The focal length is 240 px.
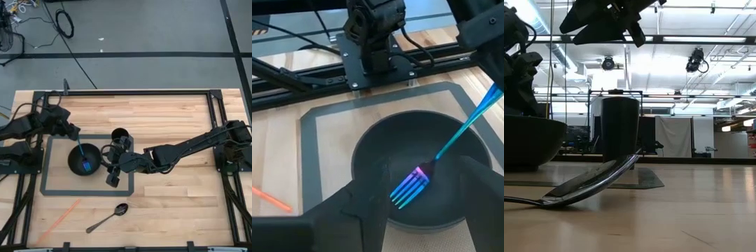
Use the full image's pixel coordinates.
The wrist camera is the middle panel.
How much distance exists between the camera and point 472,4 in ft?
0.749

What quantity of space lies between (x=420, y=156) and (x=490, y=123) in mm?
149

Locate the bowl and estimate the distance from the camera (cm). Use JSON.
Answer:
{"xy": [375, 150], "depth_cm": 30.1}

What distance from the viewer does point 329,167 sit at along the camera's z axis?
353 millimetres

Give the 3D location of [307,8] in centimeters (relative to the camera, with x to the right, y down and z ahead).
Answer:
(-19.6, -32.9, 69.8)

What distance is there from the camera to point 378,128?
29.9 cm

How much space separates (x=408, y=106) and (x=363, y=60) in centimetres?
11.9

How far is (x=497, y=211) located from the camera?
67 mm

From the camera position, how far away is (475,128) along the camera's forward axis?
0.378 m

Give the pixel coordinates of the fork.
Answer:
(467, 123)

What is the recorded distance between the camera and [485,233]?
0.076 m

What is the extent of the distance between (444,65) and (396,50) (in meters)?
0.107

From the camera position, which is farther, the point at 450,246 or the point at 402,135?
the point at 402,135

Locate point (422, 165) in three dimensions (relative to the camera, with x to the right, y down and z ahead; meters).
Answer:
(0.057, 0.050, 0.302)

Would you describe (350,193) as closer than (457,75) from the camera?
Yes

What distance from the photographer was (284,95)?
44.7 cm

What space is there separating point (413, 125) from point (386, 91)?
160mm

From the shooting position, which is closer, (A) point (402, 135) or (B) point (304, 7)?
(A) point (402, 135)

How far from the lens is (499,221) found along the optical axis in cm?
6.6
